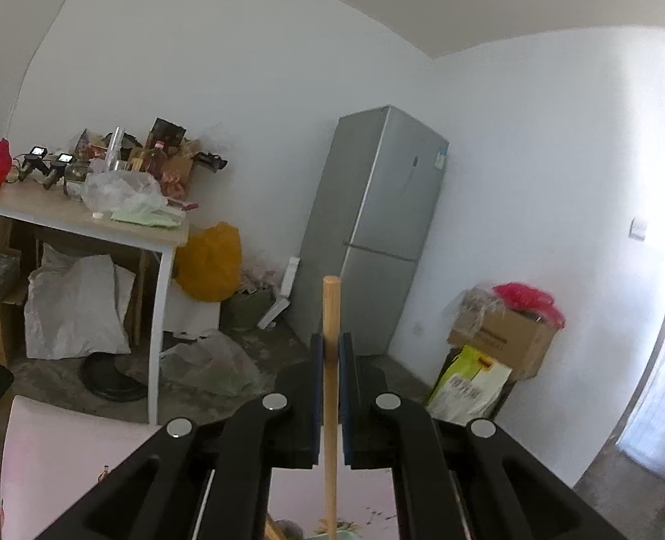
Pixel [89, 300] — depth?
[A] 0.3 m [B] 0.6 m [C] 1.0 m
C
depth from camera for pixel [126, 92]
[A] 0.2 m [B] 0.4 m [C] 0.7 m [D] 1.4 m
D
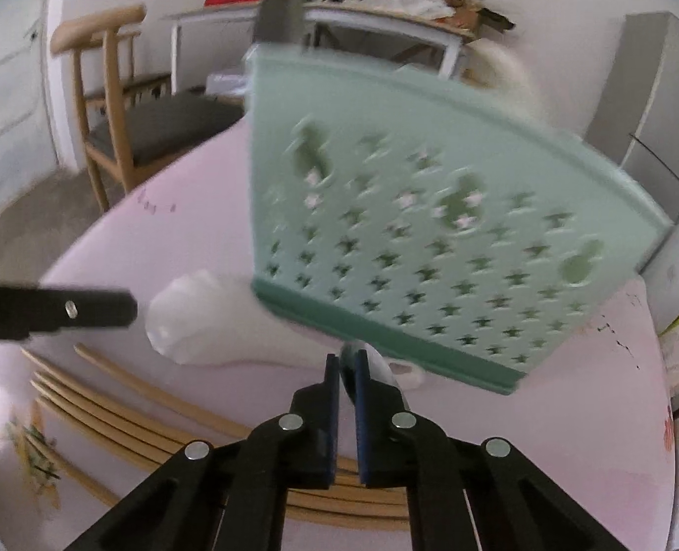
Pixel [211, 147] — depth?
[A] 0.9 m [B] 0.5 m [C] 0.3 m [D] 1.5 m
C
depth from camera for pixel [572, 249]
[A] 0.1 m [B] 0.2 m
A
